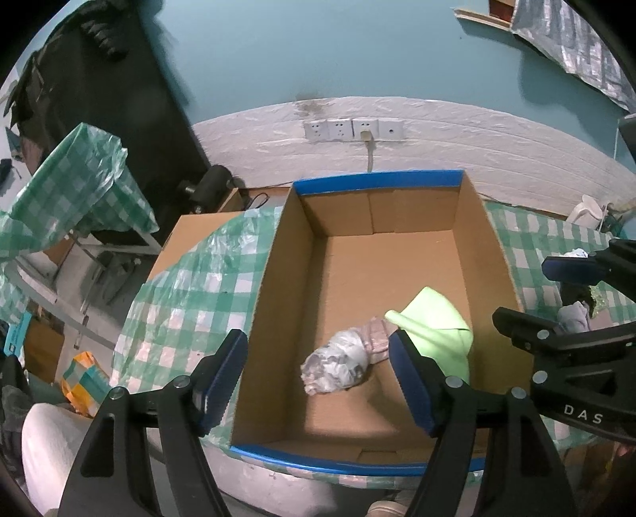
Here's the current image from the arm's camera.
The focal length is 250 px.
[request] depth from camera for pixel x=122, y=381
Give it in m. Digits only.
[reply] 0.28
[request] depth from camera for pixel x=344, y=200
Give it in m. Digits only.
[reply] 0.31
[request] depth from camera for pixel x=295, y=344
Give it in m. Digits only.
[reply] 0.28
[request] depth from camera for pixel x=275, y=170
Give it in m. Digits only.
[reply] 0.95
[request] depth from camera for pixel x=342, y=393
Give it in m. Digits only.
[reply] 0.24
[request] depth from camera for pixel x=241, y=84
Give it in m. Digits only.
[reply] 0.63
